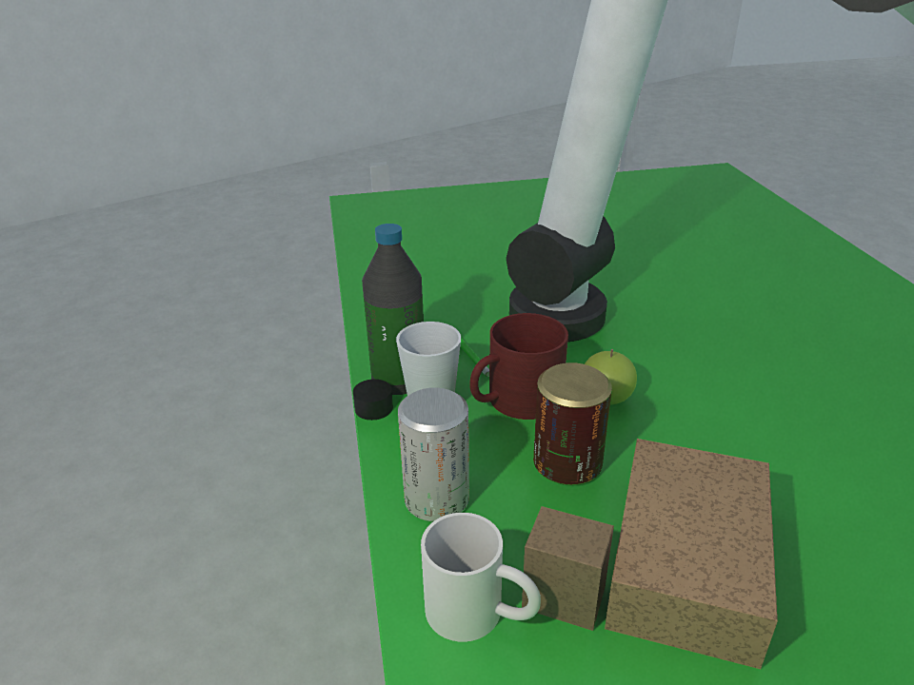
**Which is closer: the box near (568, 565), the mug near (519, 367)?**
The nearer one is the box.

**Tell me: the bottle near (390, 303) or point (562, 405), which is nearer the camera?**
It's point (562, 405).

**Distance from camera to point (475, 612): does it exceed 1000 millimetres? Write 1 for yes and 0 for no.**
0

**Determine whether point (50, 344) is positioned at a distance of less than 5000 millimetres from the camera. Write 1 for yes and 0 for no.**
1

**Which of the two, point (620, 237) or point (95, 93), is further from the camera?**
Point (95, 93), I'd say.

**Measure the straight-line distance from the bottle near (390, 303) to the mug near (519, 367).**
Straight line: 163 millimetres.

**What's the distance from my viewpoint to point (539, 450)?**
About 756 millimetres from the camera.

